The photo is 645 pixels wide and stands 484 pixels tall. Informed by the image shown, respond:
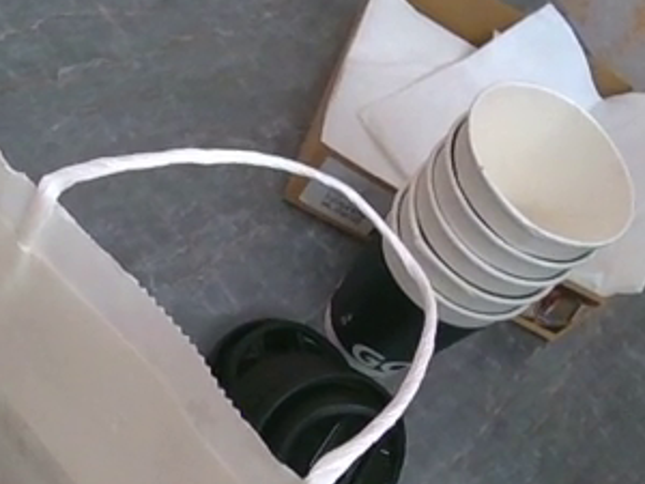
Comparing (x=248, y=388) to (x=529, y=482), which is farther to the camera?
(x=529, y=482)

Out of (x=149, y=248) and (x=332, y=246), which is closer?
(x=149, y=248)

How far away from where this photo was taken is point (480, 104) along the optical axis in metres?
0.39

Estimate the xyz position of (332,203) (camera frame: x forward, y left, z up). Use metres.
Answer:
(0.531, -0.005, 0.023)

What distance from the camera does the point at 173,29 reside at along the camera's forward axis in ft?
1.91

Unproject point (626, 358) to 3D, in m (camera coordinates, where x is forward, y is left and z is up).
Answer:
(0.604, -0.213, -0.082)

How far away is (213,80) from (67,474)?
413 mm

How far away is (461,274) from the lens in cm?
39.5

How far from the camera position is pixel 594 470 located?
0.54 metres

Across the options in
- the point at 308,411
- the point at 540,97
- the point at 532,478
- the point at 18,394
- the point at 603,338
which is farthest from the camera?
the point at 603,338

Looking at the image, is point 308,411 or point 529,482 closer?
point 308,411

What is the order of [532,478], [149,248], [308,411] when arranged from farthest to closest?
[532,478] > [149,248] > [308,411]

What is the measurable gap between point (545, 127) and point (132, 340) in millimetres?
294

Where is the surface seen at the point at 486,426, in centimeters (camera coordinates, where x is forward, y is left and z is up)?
(52.1, -10.1, -11.4)

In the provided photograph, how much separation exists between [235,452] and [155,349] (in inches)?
1.00

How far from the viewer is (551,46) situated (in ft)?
2.14

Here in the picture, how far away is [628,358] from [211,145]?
1.066 feet

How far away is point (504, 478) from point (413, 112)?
0.25 metres

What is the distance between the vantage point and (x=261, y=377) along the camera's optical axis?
0.41 metres

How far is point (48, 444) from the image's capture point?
19.1 centimetres

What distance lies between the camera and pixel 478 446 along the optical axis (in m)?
0.51

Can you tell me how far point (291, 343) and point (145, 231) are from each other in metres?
0.11

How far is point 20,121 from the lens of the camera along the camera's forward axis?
0.49 metres
